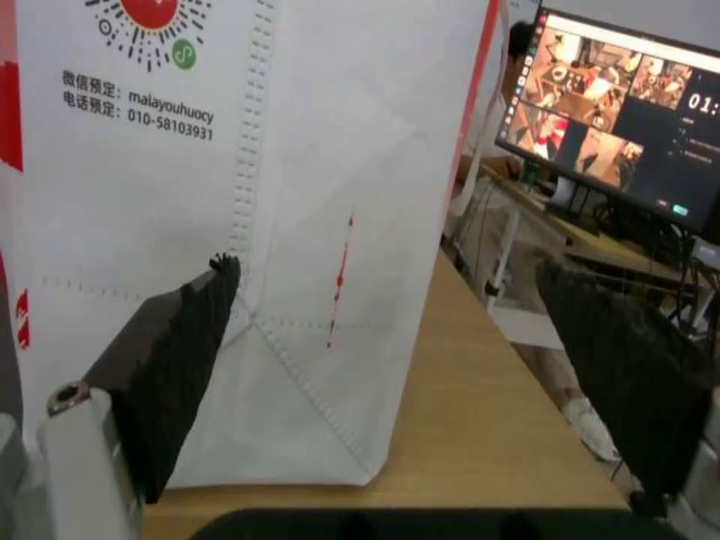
Straight-line distance, point (542, 166) to the takeout bag seen at (225, 150)? -> Looks like 127.5 centimeters.
Let me check the distance from point (279, 214) to point (634, 366). -> Around 14.5 centimeters, point to point.
How far away from the viewer does the takeout bag seen at (225, 150) sit? -> Roughly 16.8 centimeters.
What is the depth value of the monitor seen at (622, 165)? -> I'd estimate 110.0 centimeters.
How far off is point (279, 214) from whoever took this picture? -> Around 17.9 centimeters.
depth of point (519, 220) -> I'd estimate 135.3 centimeters.
